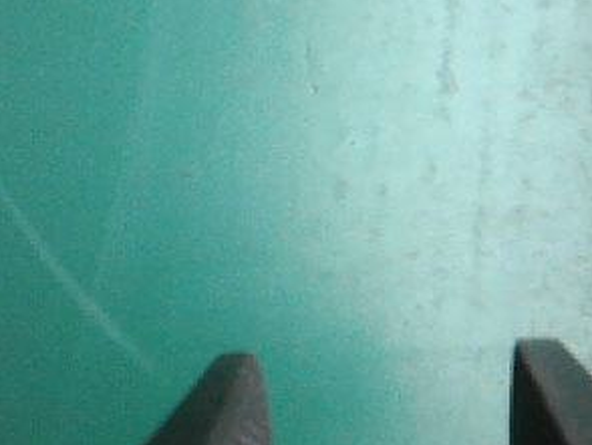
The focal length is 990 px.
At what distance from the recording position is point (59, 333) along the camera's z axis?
0.221 metres

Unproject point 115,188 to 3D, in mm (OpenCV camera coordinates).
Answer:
(-39, -8, 223)

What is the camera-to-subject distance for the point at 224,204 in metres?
0.223

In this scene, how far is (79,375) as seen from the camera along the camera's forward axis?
22.0cm

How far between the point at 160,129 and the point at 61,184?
0.079 ft

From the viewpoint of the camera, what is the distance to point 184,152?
224mm

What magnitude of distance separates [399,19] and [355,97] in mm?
21

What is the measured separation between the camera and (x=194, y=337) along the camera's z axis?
22.1 centimetres

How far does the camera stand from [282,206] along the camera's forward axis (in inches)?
8.80

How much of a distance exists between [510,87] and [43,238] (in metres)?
0.110

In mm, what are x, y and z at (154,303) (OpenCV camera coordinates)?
(-31, 17, 222)

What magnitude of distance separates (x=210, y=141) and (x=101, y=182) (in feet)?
0.083

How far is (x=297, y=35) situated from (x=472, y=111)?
0.044 m

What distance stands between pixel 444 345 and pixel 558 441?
0.130 meters

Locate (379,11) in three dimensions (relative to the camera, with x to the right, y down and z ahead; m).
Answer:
(0.019, -0.049, 0.227)

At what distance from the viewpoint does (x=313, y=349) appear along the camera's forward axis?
8.72 inches

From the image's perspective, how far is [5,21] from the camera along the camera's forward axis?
22.6cm

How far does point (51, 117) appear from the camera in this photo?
0.224 metres
